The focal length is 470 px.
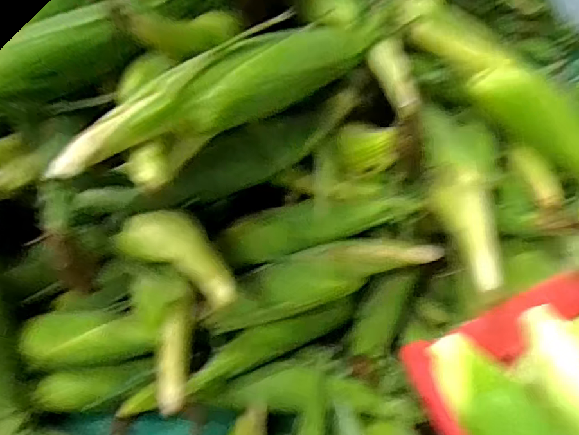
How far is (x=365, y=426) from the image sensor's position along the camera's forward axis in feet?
1.704

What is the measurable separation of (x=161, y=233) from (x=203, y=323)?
0.411 ft

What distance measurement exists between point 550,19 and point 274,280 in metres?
1.156

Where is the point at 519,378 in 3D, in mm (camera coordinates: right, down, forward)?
(190, 132, 374)

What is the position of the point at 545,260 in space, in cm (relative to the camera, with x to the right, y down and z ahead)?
(31.8, 5.4, 56.0)

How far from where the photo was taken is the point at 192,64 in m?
0.420

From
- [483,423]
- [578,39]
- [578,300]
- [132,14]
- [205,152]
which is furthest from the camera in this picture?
[578,39]

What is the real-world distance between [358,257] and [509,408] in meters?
0.234

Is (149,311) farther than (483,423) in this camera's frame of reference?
Yes

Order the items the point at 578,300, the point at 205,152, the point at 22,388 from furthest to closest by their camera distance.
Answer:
the point at 22,388
the point at 578,300
the point at 205,152

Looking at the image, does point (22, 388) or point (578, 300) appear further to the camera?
point (22, 388)

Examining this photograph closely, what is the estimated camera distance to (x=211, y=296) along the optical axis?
0.475 m

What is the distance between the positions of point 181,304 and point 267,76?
28.2cm

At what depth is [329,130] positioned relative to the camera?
53.8 cm

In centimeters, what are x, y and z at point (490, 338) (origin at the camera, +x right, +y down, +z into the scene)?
(21.6, 12.9, 48.8)

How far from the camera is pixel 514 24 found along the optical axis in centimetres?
123.6

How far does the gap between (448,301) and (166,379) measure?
1.204 feet

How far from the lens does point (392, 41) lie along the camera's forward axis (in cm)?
50.2

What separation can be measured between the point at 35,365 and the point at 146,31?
0.481m

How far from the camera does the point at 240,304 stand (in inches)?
22.64

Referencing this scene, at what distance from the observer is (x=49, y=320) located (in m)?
0.681

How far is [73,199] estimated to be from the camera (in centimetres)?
49.8
